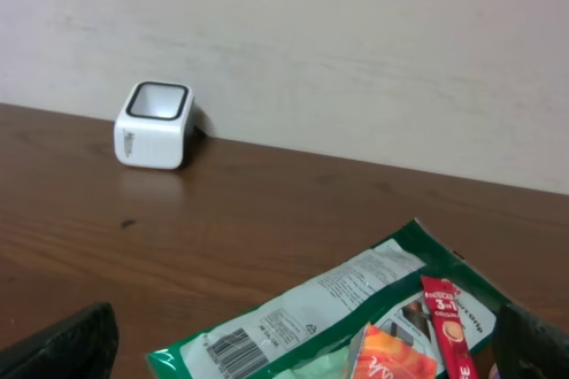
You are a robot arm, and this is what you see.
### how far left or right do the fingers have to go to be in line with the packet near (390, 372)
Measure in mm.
50mm to the right

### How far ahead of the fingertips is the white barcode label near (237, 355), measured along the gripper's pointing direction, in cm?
11.8cm

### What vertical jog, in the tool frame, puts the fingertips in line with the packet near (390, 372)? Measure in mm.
103mm down

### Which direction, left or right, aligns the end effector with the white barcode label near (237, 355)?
left

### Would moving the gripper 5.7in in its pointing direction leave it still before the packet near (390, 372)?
no

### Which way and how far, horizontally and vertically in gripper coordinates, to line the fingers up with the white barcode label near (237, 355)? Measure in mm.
45mm to the left and 134mm down

